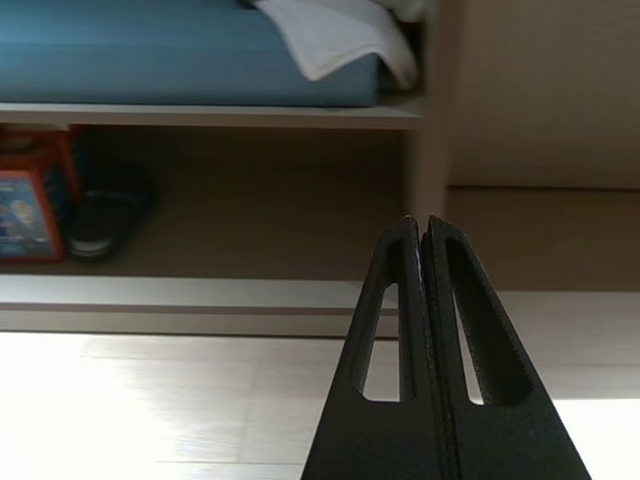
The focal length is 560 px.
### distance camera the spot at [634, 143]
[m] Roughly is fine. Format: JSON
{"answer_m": 1.3}

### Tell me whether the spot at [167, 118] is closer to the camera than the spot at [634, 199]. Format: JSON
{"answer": true}

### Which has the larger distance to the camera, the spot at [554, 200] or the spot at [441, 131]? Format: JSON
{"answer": "spot at [554, 200]"}

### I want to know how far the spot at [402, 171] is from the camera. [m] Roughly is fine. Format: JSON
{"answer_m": 1.2}

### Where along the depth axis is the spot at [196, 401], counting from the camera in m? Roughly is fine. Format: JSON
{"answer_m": 0.9}

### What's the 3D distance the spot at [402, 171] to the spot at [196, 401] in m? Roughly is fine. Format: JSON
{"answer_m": 0.6}

